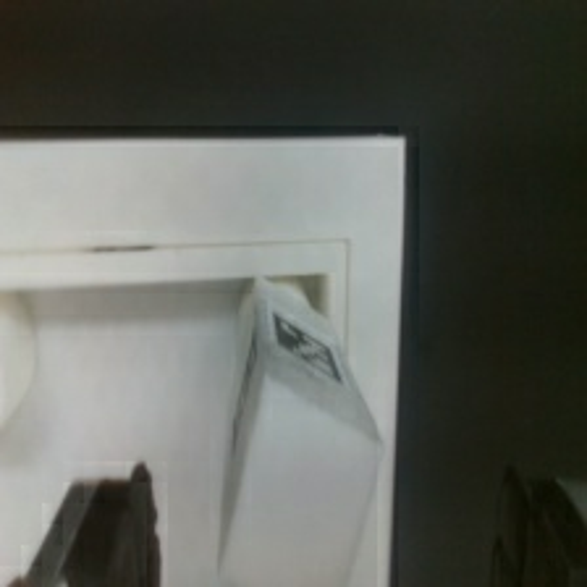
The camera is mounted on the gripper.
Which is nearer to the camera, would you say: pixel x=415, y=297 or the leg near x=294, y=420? leg near x=294, y=420
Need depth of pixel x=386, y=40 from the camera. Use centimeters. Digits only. 17.4
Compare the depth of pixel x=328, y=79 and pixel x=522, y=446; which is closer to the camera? pixel x=328, y=79
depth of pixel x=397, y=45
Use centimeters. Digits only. 17.5
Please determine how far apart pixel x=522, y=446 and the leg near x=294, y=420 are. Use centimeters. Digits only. 16.4
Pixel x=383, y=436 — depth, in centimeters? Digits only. 16.6
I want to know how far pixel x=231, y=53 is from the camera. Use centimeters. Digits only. 16.7
